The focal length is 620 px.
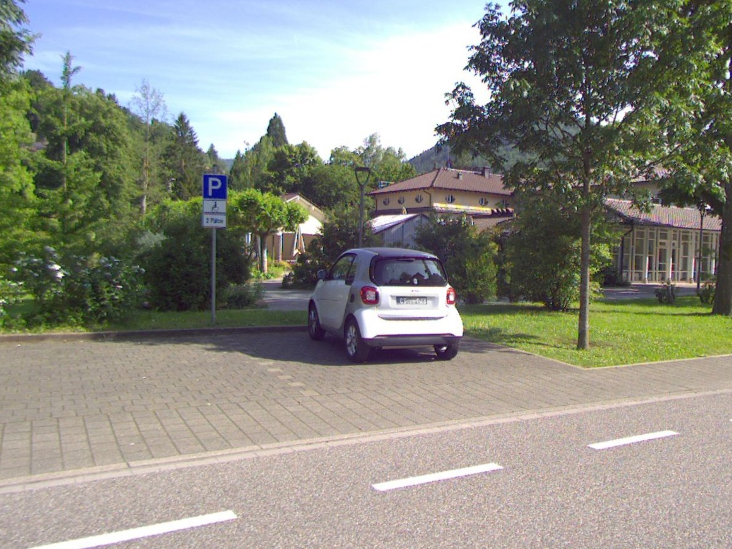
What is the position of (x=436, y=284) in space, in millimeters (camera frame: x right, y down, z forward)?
(1024, 133, 8887)

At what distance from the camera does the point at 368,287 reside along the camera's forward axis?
8583 millimetres

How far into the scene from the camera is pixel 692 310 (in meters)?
15.6

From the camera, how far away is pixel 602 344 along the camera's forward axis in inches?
416

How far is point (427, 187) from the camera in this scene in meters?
64.7

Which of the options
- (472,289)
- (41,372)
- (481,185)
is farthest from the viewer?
(481,185)

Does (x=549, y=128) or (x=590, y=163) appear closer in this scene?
(x=549, y=128)

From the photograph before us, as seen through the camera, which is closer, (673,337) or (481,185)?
(673,337)

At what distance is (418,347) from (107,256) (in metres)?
5.69

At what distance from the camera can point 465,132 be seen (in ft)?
35.0

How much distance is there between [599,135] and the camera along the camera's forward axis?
32.8 feet

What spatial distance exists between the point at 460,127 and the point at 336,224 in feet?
60.4

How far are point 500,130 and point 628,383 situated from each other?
212 inches

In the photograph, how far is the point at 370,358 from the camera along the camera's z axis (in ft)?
28.4

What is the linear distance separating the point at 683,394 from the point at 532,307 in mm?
7904

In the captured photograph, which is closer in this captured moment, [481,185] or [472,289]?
[472,289]

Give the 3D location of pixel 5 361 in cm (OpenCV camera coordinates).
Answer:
(-433, 101, 782)

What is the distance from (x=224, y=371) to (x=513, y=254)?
10.4m

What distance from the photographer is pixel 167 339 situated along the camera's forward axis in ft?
31.5

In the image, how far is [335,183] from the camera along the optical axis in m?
77.6

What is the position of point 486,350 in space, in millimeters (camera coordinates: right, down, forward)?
(1890, 1139, 9606)

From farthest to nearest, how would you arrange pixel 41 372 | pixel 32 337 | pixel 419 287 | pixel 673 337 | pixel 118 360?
pixel 673 337, pixel 32 337, pixel 419 287, pixel 118 360, pixel 41 372

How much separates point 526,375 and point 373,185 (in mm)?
66136
